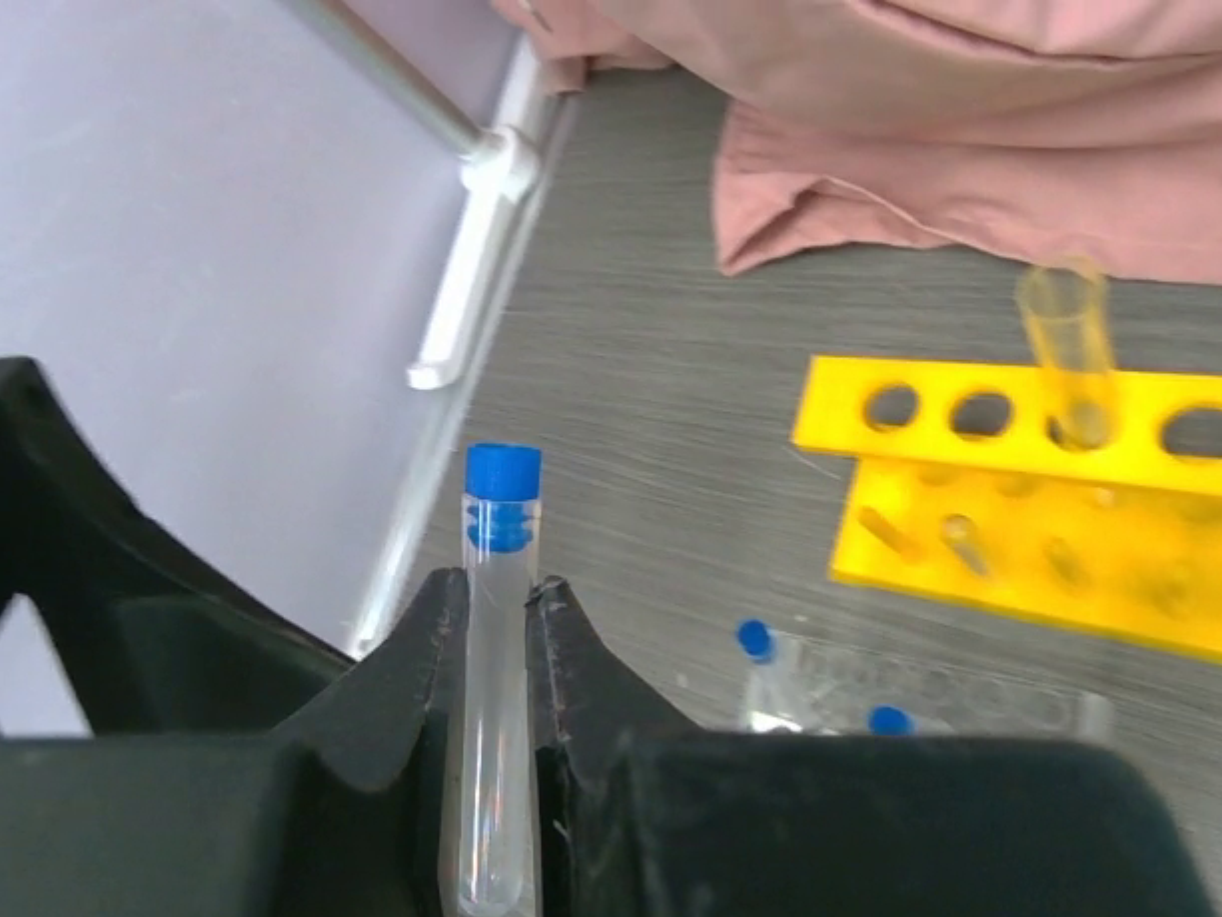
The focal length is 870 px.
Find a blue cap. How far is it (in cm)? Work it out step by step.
Position in the image: (502, 468)
Opposite edges: (466, 472), (540, 472)
Span in the image = 540 - 466 = 74 px
Actual span ≈ 1.2 cm
Depth = focal length × actual span / span in the image = 870 × 1.2 / 74 = 14.1 cm
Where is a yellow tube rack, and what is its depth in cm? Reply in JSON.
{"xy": [1185, 554], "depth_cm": 32.0}
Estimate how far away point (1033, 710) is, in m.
0.337
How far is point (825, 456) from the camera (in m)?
0.432
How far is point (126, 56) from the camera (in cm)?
47.9
